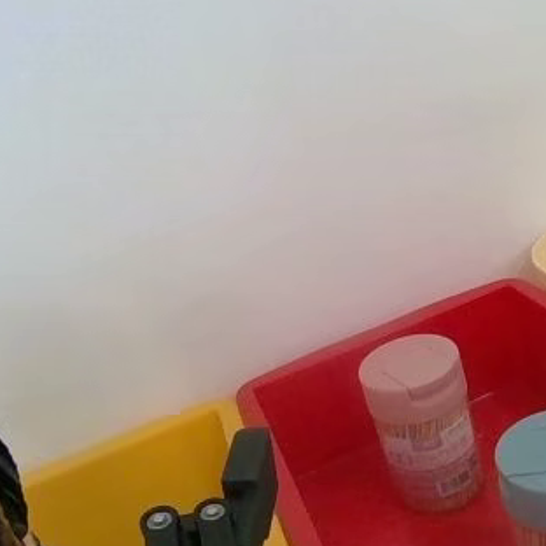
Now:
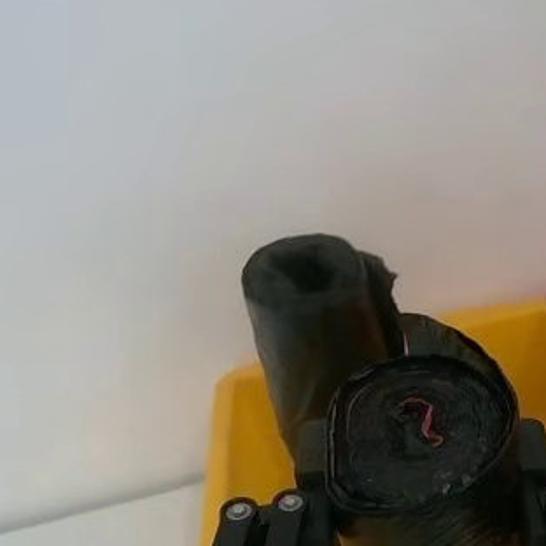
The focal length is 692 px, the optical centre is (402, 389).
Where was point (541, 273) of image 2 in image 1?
[210, 376]
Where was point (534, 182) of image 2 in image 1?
[171, 297]
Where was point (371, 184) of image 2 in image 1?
[2, 322]
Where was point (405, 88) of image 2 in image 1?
[9, 233]
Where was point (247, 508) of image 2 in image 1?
on the gripper
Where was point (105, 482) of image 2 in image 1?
out of view
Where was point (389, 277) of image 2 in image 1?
out of view
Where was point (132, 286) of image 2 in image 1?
out of view
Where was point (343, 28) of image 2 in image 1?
out of view
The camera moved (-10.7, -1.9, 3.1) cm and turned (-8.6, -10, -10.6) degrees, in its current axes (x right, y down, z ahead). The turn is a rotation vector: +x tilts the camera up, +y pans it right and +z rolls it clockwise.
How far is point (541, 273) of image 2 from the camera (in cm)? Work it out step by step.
Match in image 1: (210, 376)
Lens distortion: small
Corrected for the turn = (210, 376) rotated by (8.6, 10, 10.6) degrees = (348, 250)
Disparity in x = 348 - 541 = -193 px
Pixels from centre = 348 - 402 = -54 px
Depth = (focal length * move right - pixels from centre * move ahead) / disparity = (692 * (-10.7) - (-54) * 3.1) / (-193) = (-7404.4 - (-167.4)) / (-193) = -7237 / (-193) = 37.5 cm
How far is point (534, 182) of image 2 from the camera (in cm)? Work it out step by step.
Match in image 1: (171, 297)
Lens distortion: small
Corrected for the turn = (171, 297) rotated by (8.6, 10, 10.6) degrees = (323, 164)
Disparity in x = 323 - 534 = -211 px
Pixels from centre = 323 - 402 = -79 px
Depth = (focal length * move right - pixels from centre * move ahead) / disparity = (692 * (-10.7) - (-79) * 3.1) / (-211) = (-7404.4 - (-244.9)) / (-211) = -7159.5 / (-211) = 33.9 cm
